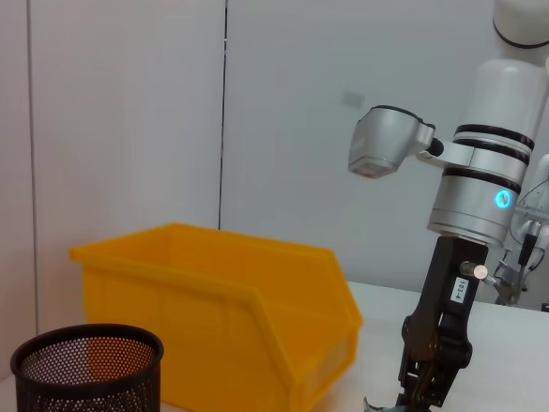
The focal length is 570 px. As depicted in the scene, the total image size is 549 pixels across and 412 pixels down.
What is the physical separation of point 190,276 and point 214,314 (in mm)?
33

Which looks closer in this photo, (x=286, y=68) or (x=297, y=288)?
(x=297, y=288)

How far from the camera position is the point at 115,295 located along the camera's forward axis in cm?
46.4

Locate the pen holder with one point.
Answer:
[87, 381]

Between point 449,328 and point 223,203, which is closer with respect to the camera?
point 449,328

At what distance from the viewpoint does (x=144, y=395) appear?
1.017ft

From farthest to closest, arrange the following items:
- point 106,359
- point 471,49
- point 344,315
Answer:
point 471,49 → point 344,315 → point 106,359

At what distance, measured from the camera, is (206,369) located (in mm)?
435

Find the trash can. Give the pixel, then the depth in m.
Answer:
(89, 400), 0.290 m

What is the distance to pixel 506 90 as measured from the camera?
41.3cm

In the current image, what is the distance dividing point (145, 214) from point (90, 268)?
21.8cm

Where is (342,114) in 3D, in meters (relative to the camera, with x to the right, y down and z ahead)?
(0.096, -0.130, 0.817)

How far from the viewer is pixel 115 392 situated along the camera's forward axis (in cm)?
29.5

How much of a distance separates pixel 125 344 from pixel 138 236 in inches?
7.54

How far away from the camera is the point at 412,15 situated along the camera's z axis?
2.543ft

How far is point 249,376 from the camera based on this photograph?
41.6 cm

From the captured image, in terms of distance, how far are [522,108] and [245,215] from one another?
20.70 inches

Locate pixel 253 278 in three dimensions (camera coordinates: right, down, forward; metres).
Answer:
(-0.020, 0.069, 0.546)

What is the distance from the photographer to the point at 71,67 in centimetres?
53.8
